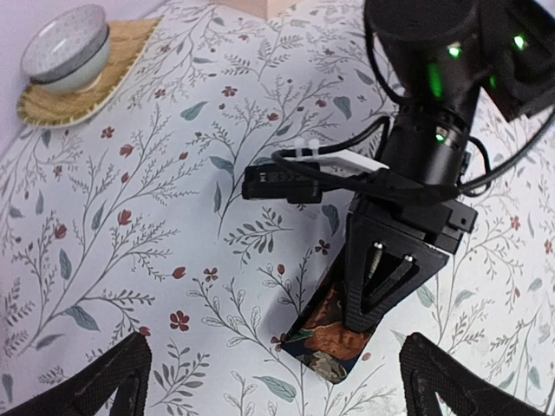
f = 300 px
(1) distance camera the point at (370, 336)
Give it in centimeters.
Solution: 18.1 cm
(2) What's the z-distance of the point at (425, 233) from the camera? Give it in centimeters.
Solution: 15.7 cm
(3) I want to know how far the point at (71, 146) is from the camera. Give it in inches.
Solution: 10.8 in
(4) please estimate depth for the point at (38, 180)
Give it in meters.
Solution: 0.257 m
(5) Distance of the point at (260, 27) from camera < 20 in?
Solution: yes
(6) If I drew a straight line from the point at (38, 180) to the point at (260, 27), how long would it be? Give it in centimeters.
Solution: 34.4 cm
